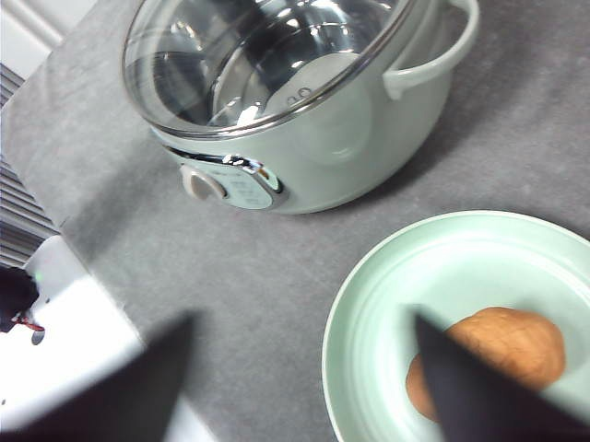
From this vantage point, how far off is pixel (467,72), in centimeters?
It's about 36.7 cm away.
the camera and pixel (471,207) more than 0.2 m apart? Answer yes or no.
yes
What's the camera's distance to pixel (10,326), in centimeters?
45.5 cm or so.
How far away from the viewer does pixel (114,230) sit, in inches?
18.1 in or so.
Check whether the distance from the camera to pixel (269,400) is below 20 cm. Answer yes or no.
no
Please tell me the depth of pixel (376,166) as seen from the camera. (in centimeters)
Maybe 30.5 cm.
